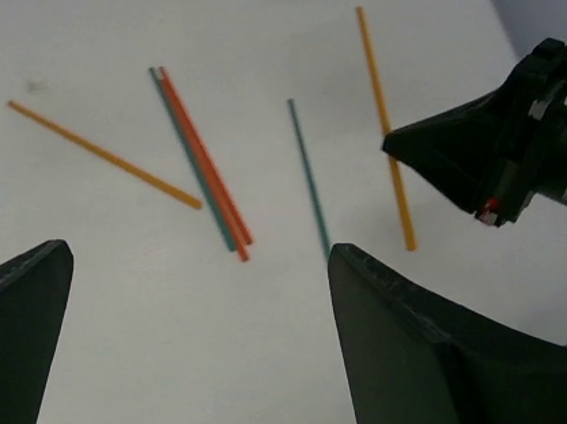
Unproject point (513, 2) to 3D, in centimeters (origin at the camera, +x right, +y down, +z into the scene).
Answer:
(32.0, -29.4, 77.0)

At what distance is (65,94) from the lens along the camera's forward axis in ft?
1.451

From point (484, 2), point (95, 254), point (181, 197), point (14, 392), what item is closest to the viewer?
point (14, 392)

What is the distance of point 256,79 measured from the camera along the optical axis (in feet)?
1.772

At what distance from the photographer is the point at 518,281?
65.8 centimetres

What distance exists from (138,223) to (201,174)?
7.7 cm

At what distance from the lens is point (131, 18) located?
0.486m

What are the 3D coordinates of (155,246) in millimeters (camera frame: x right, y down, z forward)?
(-111, 30, 456)

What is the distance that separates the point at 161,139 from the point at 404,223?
0.279 m

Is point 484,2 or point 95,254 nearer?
point 95,254

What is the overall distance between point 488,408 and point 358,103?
55.3 cm

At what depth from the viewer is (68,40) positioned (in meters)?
0.453

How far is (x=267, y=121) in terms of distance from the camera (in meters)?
0.536

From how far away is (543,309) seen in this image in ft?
2.191

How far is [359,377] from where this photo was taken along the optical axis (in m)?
0.124

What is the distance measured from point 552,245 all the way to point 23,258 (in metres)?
0.701

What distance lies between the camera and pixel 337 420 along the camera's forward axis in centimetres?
50.8

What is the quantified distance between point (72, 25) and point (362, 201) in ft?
1.100

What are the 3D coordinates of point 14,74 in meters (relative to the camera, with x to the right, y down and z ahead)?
(-0.229, -0.118, 0.424)

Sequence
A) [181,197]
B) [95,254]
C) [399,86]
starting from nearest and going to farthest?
1. [95,254]
2. [181,197]
3. [399,86]

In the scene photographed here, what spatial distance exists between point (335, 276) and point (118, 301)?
0.325 metres

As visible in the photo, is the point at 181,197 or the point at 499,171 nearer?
the point at 499,171

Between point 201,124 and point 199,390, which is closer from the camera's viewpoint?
point 199,390
